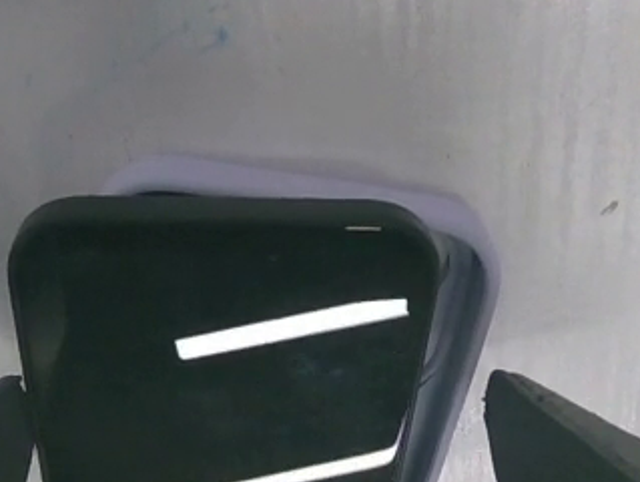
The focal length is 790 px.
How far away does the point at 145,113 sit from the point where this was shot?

~139 mm.

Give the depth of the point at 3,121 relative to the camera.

~138 mm.

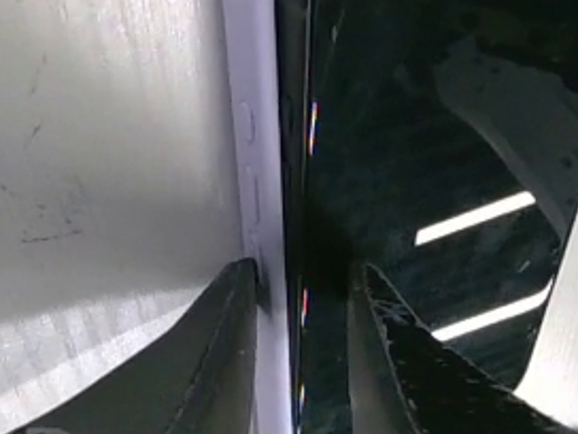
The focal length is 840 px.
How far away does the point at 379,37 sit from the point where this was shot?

~115 mm.

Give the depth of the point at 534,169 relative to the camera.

~155 mm.

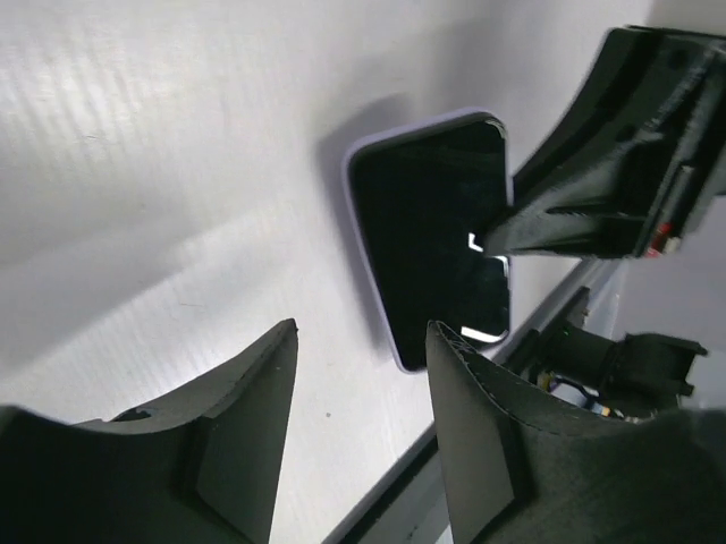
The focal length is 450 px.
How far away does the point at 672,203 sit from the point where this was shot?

~207 mm.

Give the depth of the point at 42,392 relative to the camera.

~137 mm.

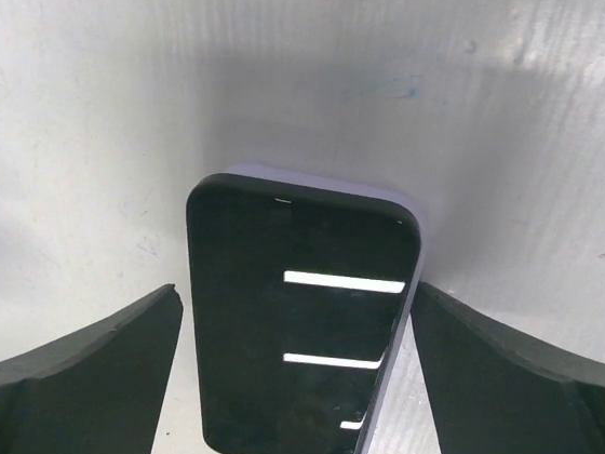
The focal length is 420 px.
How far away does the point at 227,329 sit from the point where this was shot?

~158 mm.

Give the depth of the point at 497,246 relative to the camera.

~137 mm.

